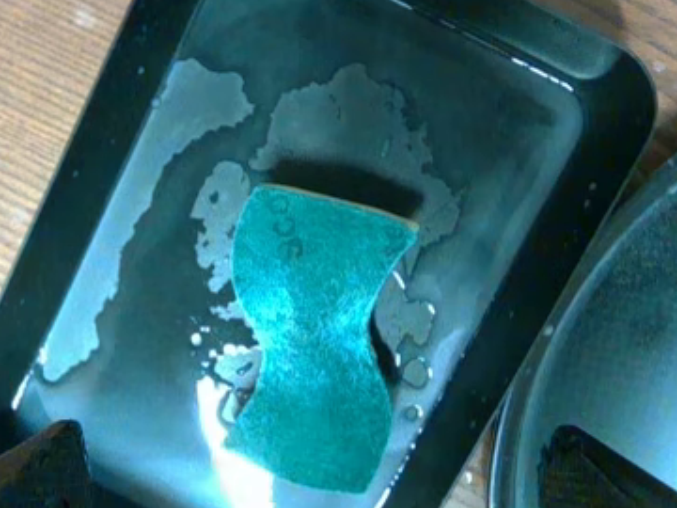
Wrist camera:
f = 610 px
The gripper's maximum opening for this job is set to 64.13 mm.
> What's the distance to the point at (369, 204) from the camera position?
26.2 centimetres
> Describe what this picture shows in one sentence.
A green sponge with curved-in sides lies in a wet black tray on a wooden surface, with part of a round dark object to the right and dark gripper tips at the bottom corners.
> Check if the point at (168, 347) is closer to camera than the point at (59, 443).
No
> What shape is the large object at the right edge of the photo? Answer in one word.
Round
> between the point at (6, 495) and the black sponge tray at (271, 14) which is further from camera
The black sponge tray at (271, 14)
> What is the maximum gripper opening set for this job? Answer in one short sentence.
The maximum gripper opening is 64.13 mm.
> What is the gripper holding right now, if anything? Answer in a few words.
Nothing
